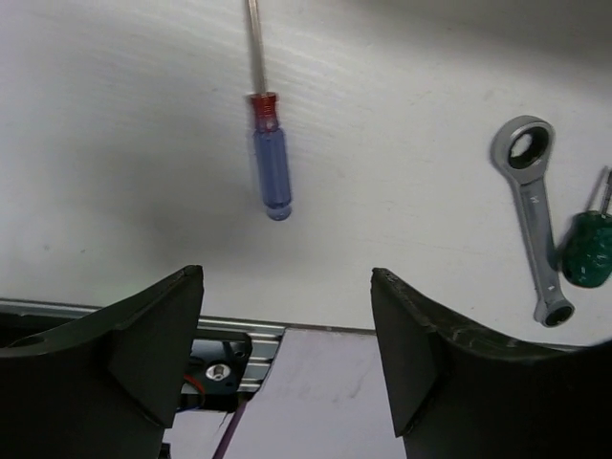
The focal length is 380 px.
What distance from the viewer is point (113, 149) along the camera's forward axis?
202 mm

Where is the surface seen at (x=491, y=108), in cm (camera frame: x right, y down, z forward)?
(11.8, -7.6, 22.8)

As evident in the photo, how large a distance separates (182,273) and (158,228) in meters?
0.113

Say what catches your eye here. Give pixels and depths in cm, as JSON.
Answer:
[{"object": "thin blue-and-red screwdriver", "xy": [271, 172], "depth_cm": 21.5}, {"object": "long wrench", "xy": [535, 215], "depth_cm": 28.3}]

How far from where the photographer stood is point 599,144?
0.259 metres

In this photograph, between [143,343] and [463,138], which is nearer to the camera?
[143,343]

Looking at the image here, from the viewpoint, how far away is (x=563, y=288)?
34.4cm

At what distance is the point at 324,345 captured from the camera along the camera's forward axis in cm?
32.5

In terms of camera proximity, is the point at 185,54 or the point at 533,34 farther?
the point at 533,34

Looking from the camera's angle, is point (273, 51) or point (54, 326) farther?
point (54, 326)

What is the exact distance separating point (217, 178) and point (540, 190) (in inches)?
8.96

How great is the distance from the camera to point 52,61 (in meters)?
0.175

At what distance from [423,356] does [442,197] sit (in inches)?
7.68

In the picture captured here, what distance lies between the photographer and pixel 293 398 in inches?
14.21

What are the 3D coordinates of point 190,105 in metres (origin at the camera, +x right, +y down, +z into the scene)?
(-0.057, -0.067, 0.197)

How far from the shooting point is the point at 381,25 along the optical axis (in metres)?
0.191

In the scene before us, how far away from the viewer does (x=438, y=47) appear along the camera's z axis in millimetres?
202

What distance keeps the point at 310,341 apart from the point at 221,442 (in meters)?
0.162
